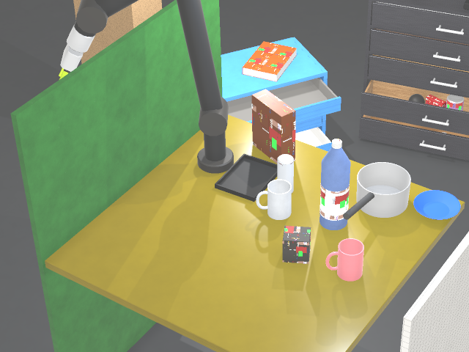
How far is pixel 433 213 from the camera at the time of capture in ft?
11.160

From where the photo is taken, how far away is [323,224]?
3362mm

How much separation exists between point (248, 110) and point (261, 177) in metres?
0.926

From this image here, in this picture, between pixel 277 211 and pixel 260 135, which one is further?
pixel 260 135

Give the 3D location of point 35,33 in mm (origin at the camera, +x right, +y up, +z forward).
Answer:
(-1060, 759, 5715)

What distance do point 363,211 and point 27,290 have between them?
4.773 ft

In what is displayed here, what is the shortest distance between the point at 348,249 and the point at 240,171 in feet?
1.865

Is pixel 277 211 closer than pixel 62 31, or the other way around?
pixel 277 211

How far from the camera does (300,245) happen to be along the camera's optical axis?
3195 mm

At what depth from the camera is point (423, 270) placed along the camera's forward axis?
165.18 inches

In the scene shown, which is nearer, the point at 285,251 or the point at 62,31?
the point at 285,251

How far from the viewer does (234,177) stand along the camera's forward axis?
3577mm

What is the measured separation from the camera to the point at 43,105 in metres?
3.022

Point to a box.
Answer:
[296,244]

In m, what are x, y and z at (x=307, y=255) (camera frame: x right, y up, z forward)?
(0.219, -0.238, 3.216)

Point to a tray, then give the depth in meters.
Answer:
(248, 177), 3.572 meters

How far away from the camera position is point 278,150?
3594 millimetres

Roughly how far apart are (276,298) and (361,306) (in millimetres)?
246

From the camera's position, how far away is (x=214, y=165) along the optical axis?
11.739 ft
